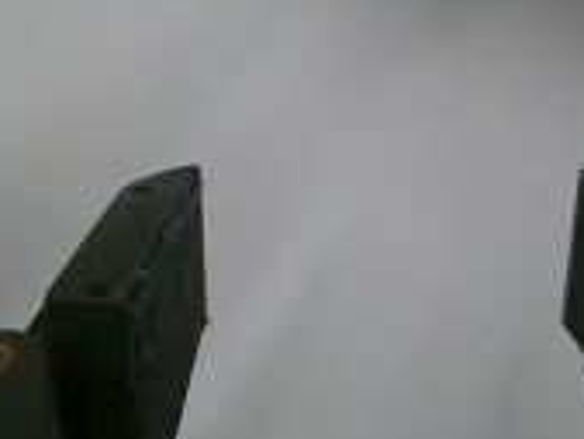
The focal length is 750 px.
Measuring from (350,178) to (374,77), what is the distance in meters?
0.033

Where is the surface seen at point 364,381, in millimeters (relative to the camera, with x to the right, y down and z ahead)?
(17, 38, 176)

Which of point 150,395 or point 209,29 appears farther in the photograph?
point 209,29

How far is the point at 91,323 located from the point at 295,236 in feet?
0.383

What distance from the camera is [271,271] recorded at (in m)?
0.182

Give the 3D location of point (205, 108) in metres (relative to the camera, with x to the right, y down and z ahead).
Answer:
(-0.022, -0.029, 0.196)

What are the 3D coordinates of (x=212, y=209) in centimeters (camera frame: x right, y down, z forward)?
(-1.9, -0.3, 18.6)

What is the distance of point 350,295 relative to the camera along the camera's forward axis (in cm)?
18.3

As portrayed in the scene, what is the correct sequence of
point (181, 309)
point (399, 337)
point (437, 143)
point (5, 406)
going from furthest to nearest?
point (437, 143) > point (399, 337) > point (181, 309) > point (5, 406)

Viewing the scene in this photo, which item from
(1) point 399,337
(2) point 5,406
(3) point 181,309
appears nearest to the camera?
(2) point 5,406

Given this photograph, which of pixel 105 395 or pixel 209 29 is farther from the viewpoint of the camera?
pixel 209 29

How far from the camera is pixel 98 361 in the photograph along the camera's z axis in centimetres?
7.2

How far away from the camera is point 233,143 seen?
7.63 inches

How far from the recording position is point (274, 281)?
0.181 m

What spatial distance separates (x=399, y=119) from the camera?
20.6 centimetres

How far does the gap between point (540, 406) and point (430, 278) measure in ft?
0.134

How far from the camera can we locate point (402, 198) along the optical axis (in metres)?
0.196

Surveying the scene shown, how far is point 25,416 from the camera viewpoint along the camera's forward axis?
6.2 centimetres

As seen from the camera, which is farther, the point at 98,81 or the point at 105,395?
the point at 98,81

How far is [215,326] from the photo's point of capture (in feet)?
0.573

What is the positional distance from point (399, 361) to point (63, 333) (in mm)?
119

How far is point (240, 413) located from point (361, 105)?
0.290 feet

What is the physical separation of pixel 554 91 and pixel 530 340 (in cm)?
7.7
